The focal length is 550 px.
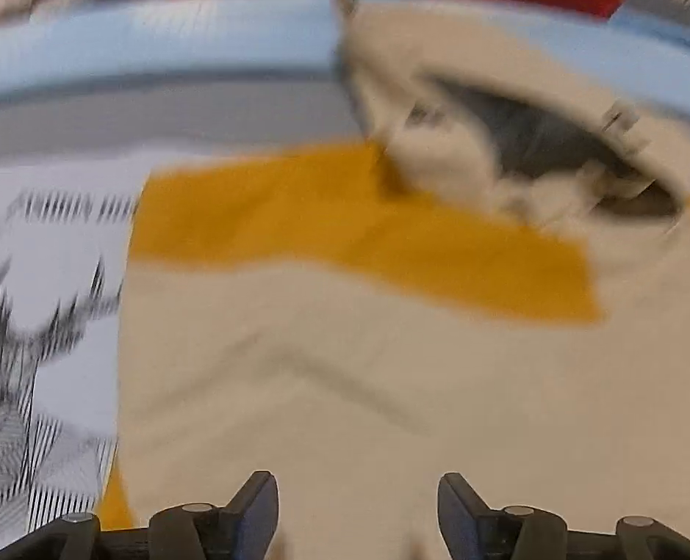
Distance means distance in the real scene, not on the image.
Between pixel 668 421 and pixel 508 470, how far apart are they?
108 mm

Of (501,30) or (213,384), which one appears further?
(501,30)

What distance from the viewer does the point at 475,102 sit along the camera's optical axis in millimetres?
388

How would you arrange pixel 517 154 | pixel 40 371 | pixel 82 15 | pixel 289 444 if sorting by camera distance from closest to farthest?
1. pixel 289 444
2. pixel 40 371
3. pixel 517 154
4. pixel 82 15

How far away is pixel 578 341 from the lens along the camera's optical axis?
0.284 metres

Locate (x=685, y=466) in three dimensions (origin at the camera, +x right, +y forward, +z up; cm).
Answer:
(18.6, 24.2, -9.6)

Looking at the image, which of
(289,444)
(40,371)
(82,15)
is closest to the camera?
(289,444)

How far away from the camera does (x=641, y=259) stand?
13.22 inches

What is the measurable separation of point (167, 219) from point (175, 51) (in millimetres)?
268

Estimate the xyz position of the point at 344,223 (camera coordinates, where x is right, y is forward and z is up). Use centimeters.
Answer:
(-0.1, 30.2, 3.1)

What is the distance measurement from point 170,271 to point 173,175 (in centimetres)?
7.1

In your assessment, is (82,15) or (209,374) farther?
(82,15)

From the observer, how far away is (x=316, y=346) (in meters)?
0.258

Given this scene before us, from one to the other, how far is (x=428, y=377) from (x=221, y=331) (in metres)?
0.102

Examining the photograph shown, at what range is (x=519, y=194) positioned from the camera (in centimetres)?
35.6

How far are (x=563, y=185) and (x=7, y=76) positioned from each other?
0.533 meters

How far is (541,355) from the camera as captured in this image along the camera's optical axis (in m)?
0.275

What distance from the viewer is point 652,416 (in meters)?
0.260

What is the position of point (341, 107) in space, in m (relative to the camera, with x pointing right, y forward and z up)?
(-0.004, 0.455, 0.149)

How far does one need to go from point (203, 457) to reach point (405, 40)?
0.391 meters

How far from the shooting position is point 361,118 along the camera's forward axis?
0.445 metres

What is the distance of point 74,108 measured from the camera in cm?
44.7

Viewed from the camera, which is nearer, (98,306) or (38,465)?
(38,465)
